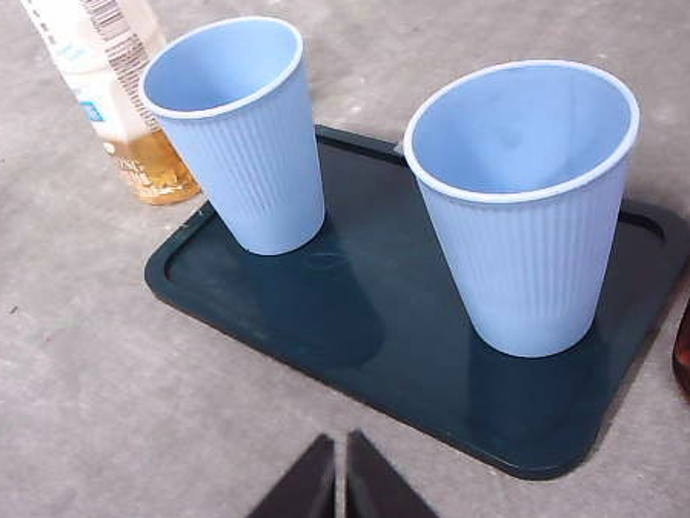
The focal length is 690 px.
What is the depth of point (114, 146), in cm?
42.7
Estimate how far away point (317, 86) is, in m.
0.508
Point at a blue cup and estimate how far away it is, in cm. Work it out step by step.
Location: (265, 172)
Edges: (215, 24), (246, 248)
Apparent size = sqrt((246 - 215)^2 + (248 - 24)^2) = 226 px
Physical size: about 11.9 cm
Distance from the camera = focal length * physical size / apparent size = 690 * 11.9 / 226 = 36.3 cm
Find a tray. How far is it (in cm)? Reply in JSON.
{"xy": [357, 308], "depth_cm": 35.7}
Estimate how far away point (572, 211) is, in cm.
23.7
